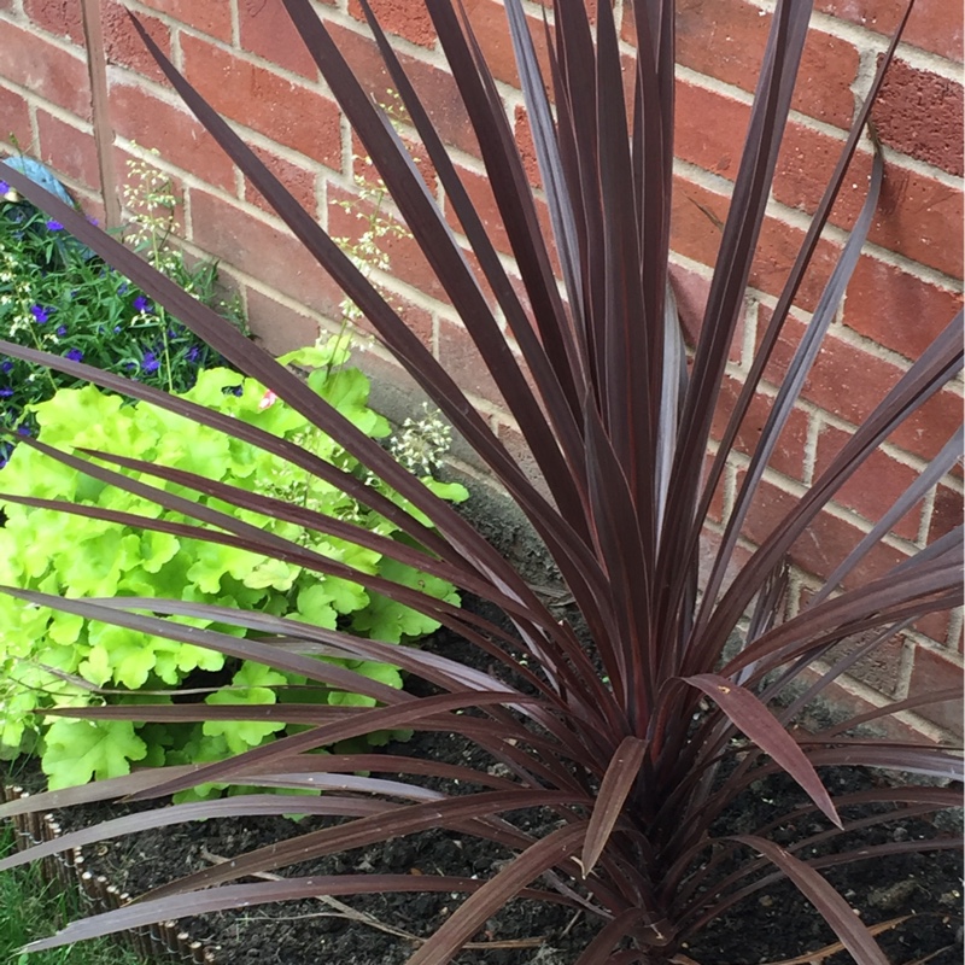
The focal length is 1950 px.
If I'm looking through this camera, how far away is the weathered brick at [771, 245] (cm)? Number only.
207
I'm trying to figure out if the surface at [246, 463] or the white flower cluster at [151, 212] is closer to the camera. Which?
surface at [246, 463]
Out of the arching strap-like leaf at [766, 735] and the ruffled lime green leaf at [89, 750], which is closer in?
arching strap-like leaf
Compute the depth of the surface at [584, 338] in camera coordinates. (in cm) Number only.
173
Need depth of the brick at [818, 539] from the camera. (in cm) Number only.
214
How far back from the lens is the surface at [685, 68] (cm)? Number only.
208
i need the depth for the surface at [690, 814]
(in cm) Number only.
180
